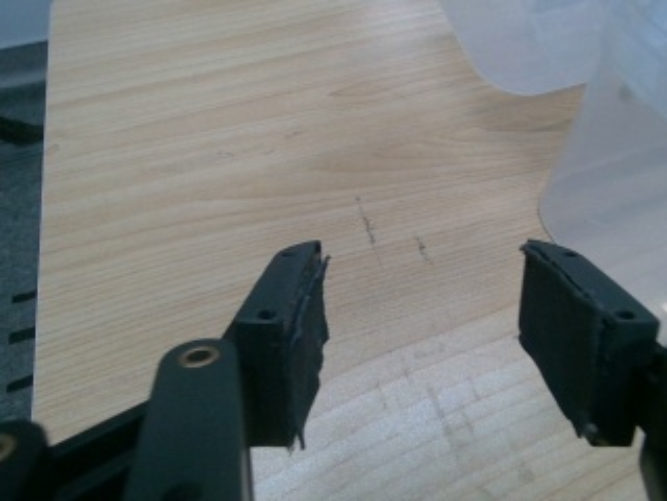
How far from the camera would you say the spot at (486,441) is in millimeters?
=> 163 mm
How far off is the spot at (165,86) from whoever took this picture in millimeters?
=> 286 mm
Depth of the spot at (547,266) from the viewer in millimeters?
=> 88 mm
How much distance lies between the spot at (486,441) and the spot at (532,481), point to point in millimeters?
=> 20 mm
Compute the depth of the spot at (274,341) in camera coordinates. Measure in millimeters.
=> 73 mm
